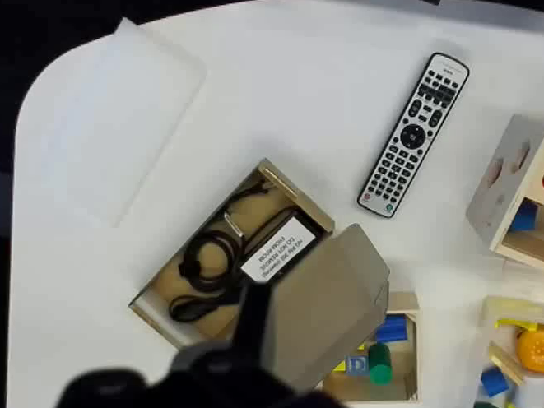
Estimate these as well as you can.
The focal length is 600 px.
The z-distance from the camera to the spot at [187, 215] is 80 centimeters.
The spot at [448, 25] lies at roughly 71 centimeters from the camera.
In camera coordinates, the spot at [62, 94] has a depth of 78 centimeters.
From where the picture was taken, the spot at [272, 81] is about 75 centimeters away.
